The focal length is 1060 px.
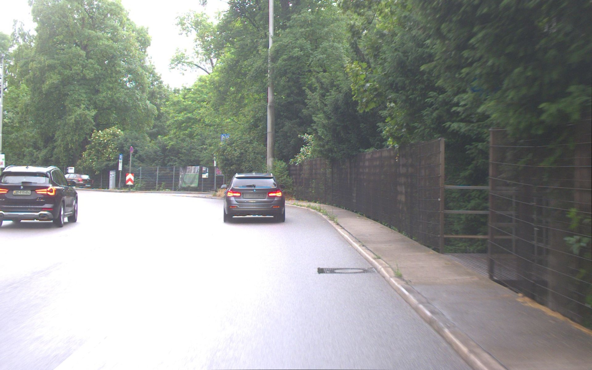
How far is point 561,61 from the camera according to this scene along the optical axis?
967cm

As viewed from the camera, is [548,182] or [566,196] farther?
[548,182]

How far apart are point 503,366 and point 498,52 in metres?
3.44

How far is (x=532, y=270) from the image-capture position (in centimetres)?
1153

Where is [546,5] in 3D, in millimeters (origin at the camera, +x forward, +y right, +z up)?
(9345, 2233, 1543)

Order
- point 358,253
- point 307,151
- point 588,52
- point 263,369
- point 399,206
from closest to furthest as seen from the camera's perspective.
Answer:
point 263,369 < point 588,52 < point 358,253 < point 399,206 < point 307,151

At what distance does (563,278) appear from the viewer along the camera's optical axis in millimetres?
10152

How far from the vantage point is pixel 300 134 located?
53.5 m

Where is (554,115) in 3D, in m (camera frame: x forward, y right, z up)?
(9.64, 2.38, 0.60)

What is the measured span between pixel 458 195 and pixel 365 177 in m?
13.8

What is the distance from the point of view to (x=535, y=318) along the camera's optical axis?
1006 centimetres

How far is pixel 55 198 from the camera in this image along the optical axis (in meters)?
27.2

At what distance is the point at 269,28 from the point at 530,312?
5094 centimetres

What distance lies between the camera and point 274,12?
189ft

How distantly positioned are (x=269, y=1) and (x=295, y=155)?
9971 millimetres

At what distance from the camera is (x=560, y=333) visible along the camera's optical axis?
9.21 meters

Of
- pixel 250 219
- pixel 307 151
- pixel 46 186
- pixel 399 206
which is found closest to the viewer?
pixel 399 206

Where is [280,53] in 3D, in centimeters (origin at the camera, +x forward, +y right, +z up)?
(5309, -68, 636)

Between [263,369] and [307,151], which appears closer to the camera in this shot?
[263,369]

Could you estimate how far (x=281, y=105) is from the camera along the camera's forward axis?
53.3 metres

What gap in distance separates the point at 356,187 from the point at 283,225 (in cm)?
905

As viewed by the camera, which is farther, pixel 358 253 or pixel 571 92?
pixel 358 253

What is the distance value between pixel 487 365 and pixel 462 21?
441 centimetres
